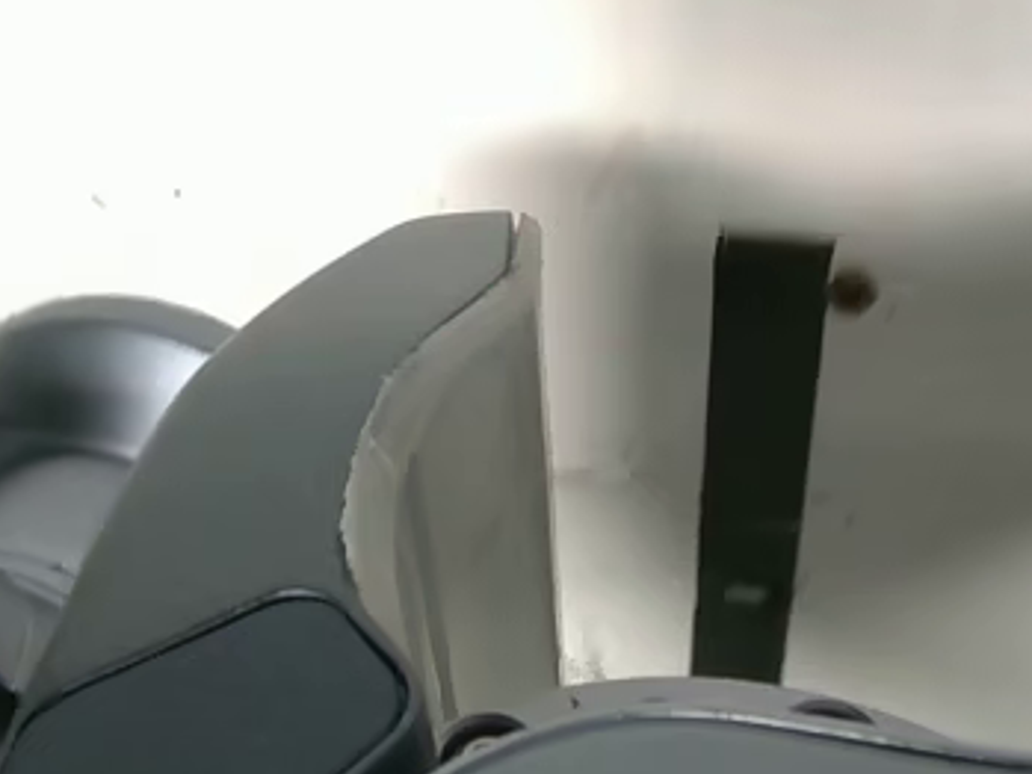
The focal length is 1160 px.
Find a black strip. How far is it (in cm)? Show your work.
Position in the image: (767, 450)
Endpoints: (704, 455), (807, 462)
Size in pixels = √((807 − 704)² + (462 − 455)²) = 103 px
True size ≈ 2.0 cm
Depth = focal length × true size ÷ size in pixels = 1160 × 2.0 ÷ 103 = 22.5 cm
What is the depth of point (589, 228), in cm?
20.5
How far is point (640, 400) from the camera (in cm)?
22.1
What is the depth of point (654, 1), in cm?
18.4
